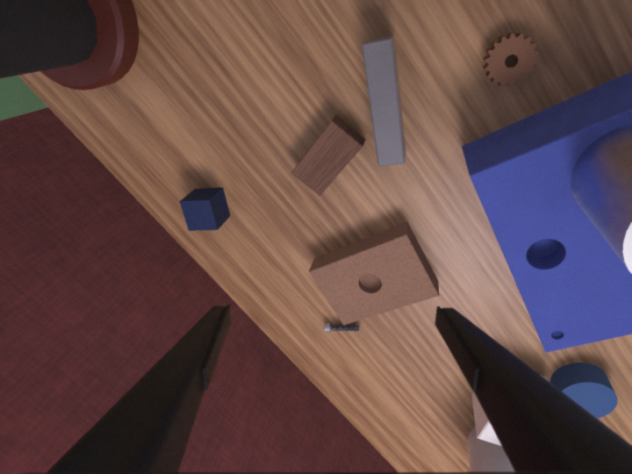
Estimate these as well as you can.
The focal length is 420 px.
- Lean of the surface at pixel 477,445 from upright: 2°
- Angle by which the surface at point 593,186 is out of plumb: 0°
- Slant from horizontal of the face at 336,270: 0°
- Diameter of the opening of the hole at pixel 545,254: 2 cm
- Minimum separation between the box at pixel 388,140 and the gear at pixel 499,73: 5 cm
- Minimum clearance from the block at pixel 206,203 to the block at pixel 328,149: 7 cm
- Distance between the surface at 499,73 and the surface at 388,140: 7 cm
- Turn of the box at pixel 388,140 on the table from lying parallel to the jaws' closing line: 77°
